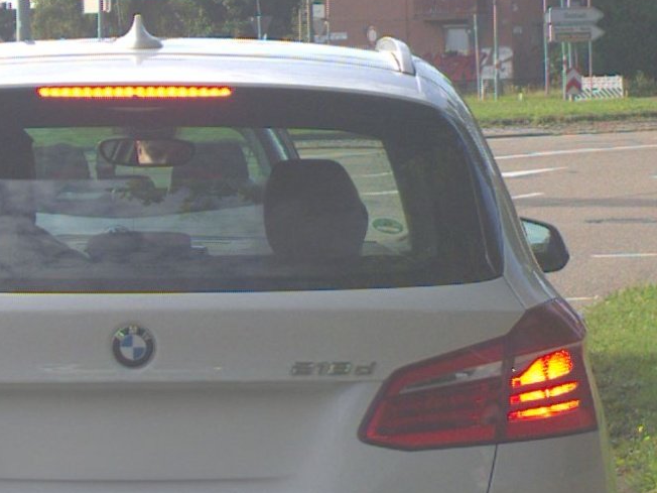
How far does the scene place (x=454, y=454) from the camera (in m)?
5.95

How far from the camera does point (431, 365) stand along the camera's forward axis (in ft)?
19.3

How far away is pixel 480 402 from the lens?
233 inches

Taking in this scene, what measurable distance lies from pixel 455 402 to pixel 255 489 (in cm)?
37

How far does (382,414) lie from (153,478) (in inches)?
15.9

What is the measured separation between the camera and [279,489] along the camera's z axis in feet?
19.3

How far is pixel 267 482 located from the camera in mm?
5946

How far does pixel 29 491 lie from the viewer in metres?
5.86

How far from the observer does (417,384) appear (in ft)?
19.3

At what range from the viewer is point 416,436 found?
19.4ft

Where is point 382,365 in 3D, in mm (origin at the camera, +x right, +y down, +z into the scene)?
(91, 199, 5862)

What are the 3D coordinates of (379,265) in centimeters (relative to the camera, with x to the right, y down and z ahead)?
(9, 3, 596)

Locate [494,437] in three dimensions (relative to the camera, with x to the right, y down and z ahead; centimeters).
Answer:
(28, 32, 593)

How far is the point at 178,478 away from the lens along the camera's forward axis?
5.88 metres

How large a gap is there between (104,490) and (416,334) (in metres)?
0.59

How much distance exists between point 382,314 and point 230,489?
0.39 m

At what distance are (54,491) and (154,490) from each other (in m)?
0.17
